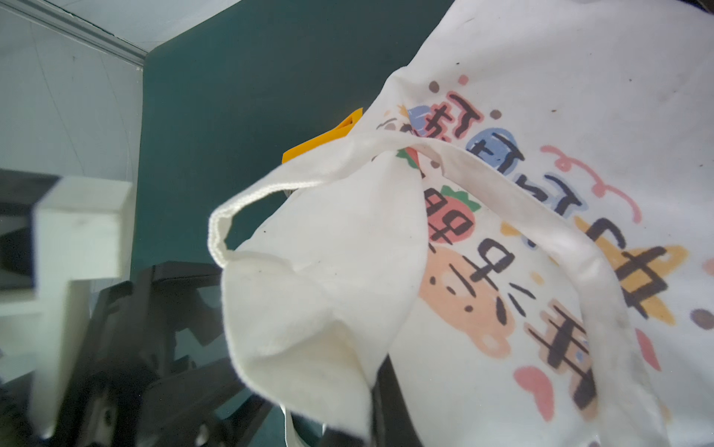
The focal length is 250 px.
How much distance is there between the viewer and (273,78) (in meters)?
0.38

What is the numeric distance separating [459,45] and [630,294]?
0.24 meters

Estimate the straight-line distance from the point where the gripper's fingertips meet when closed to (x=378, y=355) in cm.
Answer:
1.0

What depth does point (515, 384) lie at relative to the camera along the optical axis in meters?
0.19

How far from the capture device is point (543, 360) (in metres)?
0.19

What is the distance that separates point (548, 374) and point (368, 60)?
329mm

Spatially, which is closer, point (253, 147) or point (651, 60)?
point (651, 60)

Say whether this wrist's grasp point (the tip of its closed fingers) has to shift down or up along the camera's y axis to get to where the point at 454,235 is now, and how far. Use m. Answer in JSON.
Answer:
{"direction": "up", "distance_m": 0.038}

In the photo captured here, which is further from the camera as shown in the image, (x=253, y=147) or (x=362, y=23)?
(x=253, y=147)

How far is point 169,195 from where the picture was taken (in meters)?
0.51

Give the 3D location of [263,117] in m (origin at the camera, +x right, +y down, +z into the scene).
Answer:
(-0.147, -0.145, 0.381)

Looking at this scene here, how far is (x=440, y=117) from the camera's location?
9.70 inches

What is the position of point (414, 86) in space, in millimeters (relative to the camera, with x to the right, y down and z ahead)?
(55, -127, 255)

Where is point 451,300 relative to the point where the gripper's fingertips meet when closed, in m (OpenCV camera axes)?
(0.078, 0.013, 0.120)

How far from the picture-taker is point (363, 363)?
0.09 meters

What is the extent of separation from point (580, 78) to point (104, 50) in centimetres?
83.5

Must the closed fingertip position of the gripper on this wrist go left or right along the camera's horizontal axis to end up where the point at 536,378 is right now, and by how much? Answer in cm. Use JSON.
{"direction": "right", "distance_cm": 12.9}

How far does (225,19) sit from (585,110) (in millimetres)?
552

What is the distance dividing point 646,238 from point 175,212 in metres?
0.65

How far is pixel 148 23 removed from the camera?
1.673 ft

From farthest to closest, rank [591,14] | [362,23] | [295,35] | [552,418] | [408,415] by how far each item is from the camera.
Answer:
[295,35], [362,23], [591,14], [552,418], [408,415]

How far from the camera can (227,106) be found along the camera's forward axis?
1.412ft

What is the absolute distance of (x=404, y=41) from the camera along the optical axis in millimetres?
274

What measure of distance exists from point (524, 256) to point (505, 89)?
0.14 m

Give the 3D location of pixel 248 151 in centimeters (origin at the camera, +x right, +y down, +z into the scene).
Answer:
(-17.5, -10.1, 39.3)

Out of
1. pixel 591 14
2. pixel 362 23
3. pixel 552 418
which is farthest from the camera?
pixel 362 23
